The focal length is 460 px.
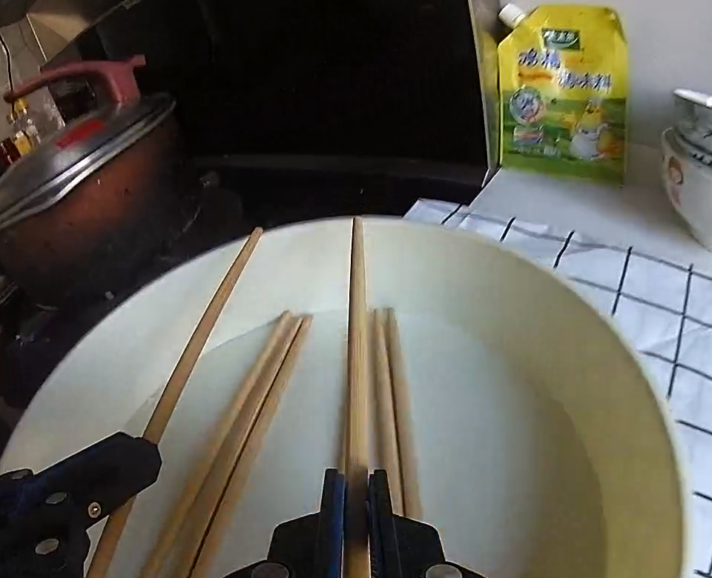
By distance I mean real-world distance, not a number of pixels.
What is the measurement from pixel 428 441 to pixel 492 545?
56mm

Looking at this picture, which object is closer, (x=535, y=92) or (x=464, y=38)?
(x=464, y=38)

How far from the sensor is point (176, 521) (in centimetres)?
17.9

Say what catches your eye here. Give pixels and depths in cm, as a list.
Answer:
- cream bowl [610,351]: 15.2 cm

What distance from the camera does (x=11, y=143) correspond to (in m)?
0.906

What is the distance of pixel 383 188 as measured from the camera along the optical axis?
0.445m

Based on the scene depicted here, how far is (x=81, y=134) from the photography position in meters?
0.264

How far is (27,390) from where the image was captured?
0.340m

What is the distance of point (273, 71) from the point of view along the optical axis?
0.475m

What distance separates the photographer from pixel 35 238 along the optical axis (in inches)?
9.90

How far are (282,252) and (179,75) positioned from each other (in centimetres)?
46.6

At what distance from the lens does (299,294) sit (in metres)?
0.267

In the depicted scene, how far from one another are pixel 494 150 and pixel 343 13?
19.7 cm

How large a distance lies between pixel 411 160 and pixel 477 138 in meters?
0.079

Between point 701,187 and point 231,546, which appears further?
point 701,187

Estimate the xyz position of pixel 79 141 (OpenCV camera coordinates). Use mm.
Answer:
(-183, -110, 258)

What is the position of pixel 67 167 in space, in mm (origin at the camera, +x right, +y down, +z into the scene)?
(-179, -87, 241)

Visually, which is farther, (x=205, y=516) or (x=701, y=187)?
(x=701, y=187)
